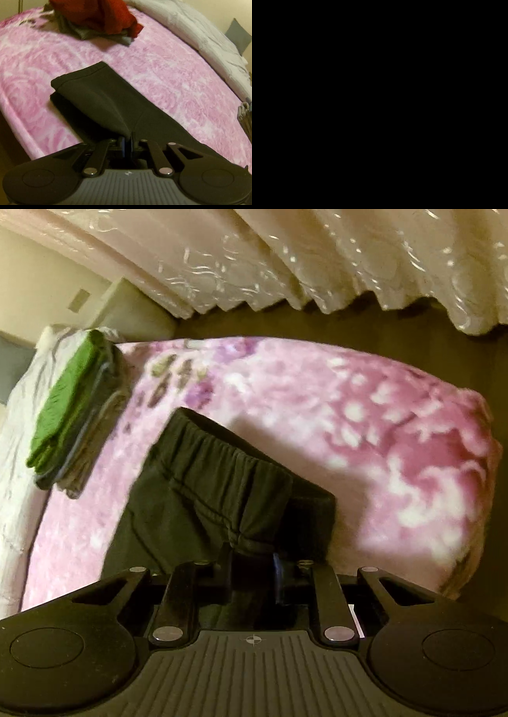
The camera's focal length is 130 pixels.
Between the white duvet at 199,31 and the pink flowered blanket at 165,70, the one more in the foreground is the pink flowered blanket.
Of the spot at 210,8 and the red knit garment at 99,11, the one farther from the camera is the spot at 210,8.
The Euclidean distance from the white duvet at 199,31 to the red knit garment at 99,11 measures 80.0 centimetres.
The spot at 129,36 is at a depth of 39.5 centimetres.
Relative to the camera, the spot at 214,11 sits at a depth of 115.0 centimetres.
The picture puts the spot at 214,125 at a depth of 36.6 centimetres.
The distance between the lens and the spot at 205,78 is 55.2 centimetres.
